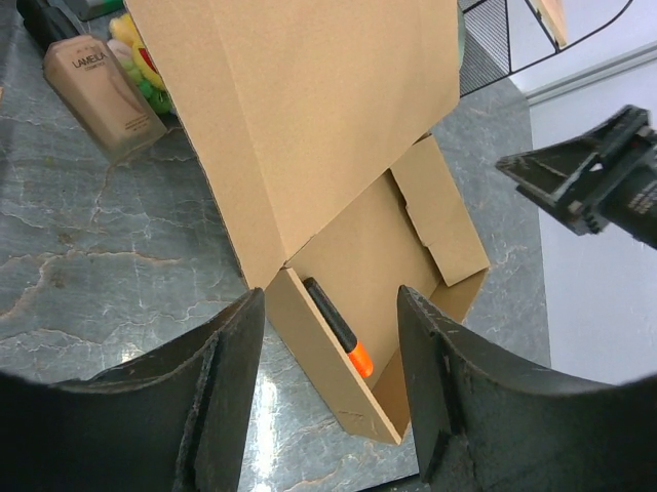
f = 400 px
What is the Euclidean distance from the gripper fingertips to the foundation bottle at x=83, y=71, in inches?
From the fingertips, the distance to the foundation bottle at x=83, y=71 comes to 8 in.

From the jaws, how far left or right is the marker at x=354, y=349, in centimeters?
The side offset from the fingertips to the marker at x=354, y=349 works out to 2 cm right.

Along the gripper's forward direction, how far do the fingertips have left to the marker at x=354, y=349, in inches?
The gripper's remaining advance to be level with the marker at x=354, y=349 is 3 in.

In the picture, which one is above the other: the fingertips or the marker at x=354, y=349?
The fingertips appear above the marker at x=354, y=349 in the picture.

